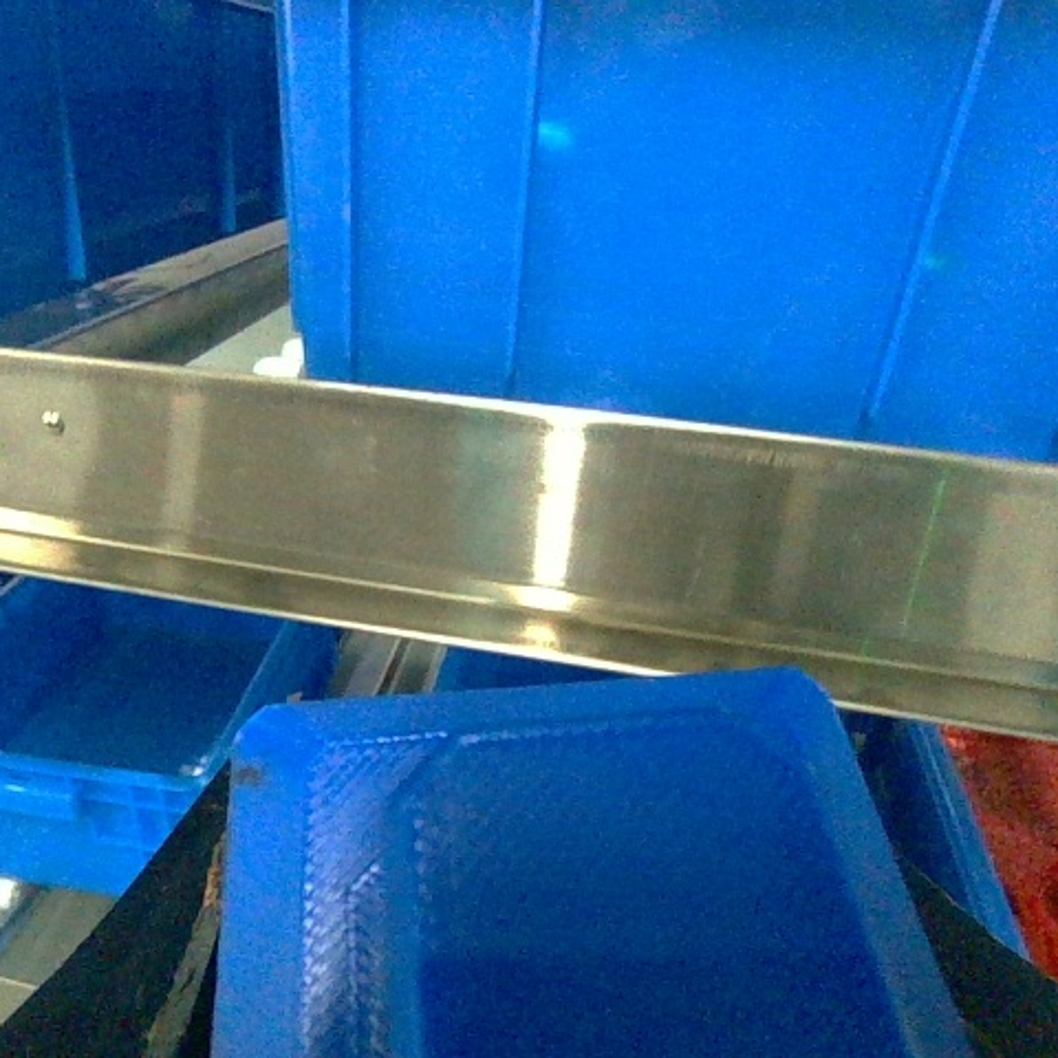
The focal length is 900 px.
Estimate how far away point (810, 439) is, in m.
0.271
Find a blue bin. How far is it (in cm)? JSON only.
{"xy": [605, 869], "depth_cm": 6.3}
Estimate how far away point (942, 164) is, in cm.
27.8
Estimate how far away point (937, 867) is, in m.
0.661
